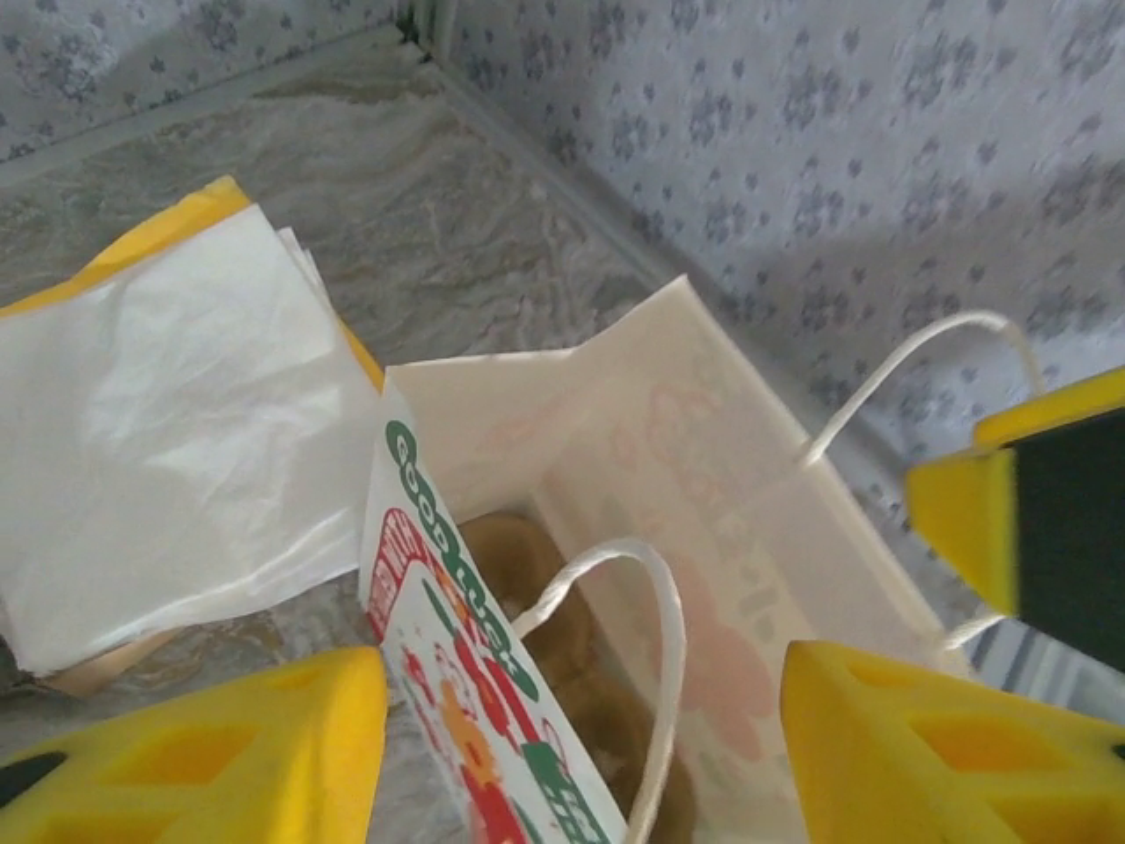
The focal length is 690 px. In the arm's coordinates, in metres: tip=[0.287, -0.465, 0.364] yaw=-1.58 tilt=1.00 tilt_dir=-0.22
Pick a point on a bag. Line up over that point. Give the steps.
Bag: pixel (704, 510)
Going straight down, the gripper lands at: (396, 780)
Error right in the picture ≈ 0.097 m
Error up in the picture ≈ 0.093 m
Picture right, in the arm's axes = (cos(yaw), sin(yaw)) = (cos(-1.58), sin(-1.58)) = (-0.009, -1.000)
Picture up, in the arm's axes = (-sin(yaw), cos(yaw)) = (1.000, -0.009)
Move = error right · picture right + error up · picture up = 0.097 · (-0.009, -1.000) + 0.093 · (1.000, -0.009) = (0.092, -0.098) m
Target = tip + move = (0.287, -0.465) + (0.092, -0.098) = (0.379, -0.563) m
Length of the move = √(0.092² + (-0.098)²) = 0.134 m
Lined up before moving (within 0.02 m)? 0.134 ≥ 0.02, so no
